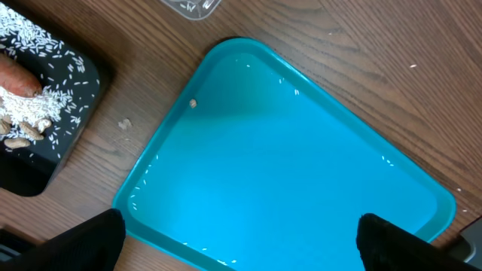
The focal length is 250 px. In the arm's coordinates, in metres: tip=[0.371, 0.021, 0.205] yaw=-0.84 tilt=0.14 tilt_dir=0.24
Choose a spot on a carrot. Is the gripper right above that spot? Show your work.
Carrot: at (19, 81)
Where the gripper would land: (229, 108)
Offset right in the image ≈ -0.217 m
Offset up in the image ≈ 0.033 m
Image right, in the arm's axes = (cos(yaw), sin(yaw)) = (cos(-0.84), sin(-0.84)) = (0.667, -0.745)
Image up, in the arm's axes = (-sin(yaw), cos(yaw)) = (0.745, 0.667)
Move = offset right * image right + offset up * image up = -0.217 * (0.667, -0.745) + 0.033 * (0.745, 0.667) = (-0.120, 0.184) m
Goal = tip + move = (0.371, 0.021) + (-0.120, 0.184) = (0.251, 0.205) m
Distance to move = sqrt((-0.120)^2 + 0.184^2) = 0.220 m
Lined up (within 0.02 m)? 0.220 >= 0.02, so no
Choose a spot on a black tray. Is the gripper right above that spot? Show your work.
Black tray: at (32, 164)
Where the gripper would land: (229, 108)
Offset right in the image ≈ -0.247 m
Offset up in the image ≈ -0.072 m
Image right, in the arm's axes = (cos(yaw), sin(yaw)) = (cos(-0.84), sin(-0.84)) = (0.667, -0.745)
Image up, in the arm's axes = (-sin(yaw), cos(yaw)) = (0.745, 0.667)
Move = offset right * image right + offset up * image up = -0.247 * (0.667, -0.745) + (-0.072) * (0.745, 0.667) = (-0.218, 0.136) m
Goal = tip + move = (0.371, 0.021) + (-0.218, 0.136) = (0.153, 0.157) m
Distance to move = sqrt((-0.218)^2 + 0.136^2) = 0.257 m
Lined up (within 0.02 m)? 0.257 >= 0.02, so no
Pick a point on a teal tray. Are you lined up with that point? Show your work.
Teal tray: at (263, 170)
Where the gripper would land: (229, 108)
Offset right in the image ≈ 0.045 m
Offset up in the image ≈ -0.083 m
Image right, in the arm's axes = (cos(yaw), sin(yaw)) = (cos(-0.84), sin(-0.84)) = (0.667, -0.745)
Image up, in the arm's axes = (-sin(yaw), cos(yaw)) = (0.745, 0.667)
Move = offset right * image right + offset up * image up = 0.045 * (0.667, -0.745) + (-0.083) * (0.745, 0.667) = (-0.032, -0.089) m
Goal = tip + move = (0.371, 0.021) + (-0.032, -0.089) = (0.339, -0.068) m
Distance to move = sqrt((-0.032)^2 + (-0.089)^2) = 0.095 m
Lined up (within 0.02 m)? 0.095 >= 0.02, so no
